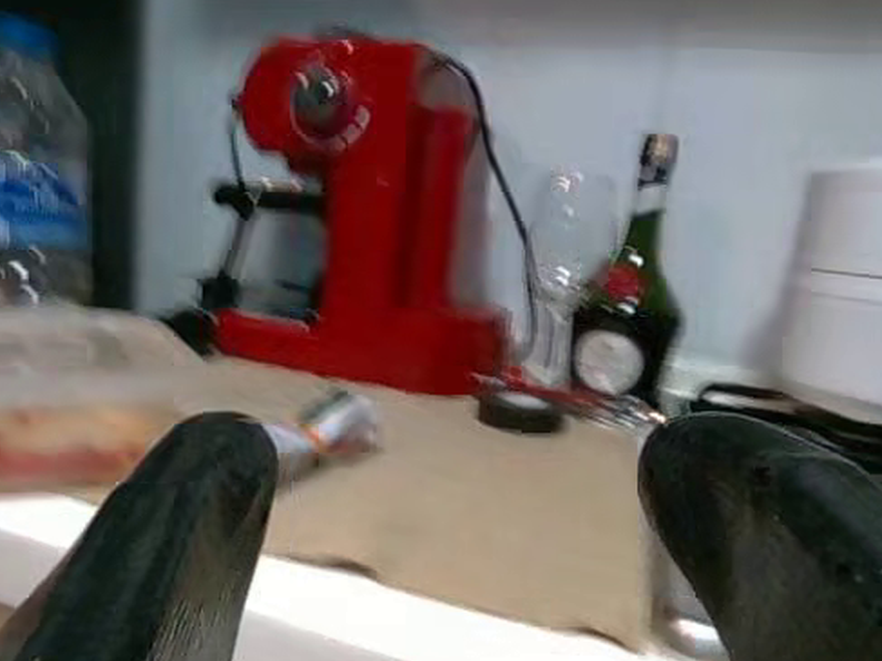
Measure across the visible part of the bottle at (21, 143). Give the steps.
Real size ≈ 15.2 cm
Opposite edges: (18, 18), (26, 302)
Size in the image = √((26 − 18)² + (302 − 18)²) = 284 px
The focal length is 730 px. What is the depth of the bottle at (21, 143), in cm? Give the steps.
Distance from the camera = focal length × real size ÷ size in the image = 730 × 15.2 ÷ 284 = 39.1 cm
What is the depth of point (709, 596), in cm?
9.0
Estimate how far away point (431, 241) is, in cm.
61.2
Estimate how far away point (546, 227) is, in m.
0.642
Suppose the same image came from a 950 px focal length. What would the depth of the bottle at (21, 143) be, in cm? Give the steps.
Distance from the camera = focal length × real size ÷ size in the image = 950 × 15.2 ÷ 284 = 50.8 cm
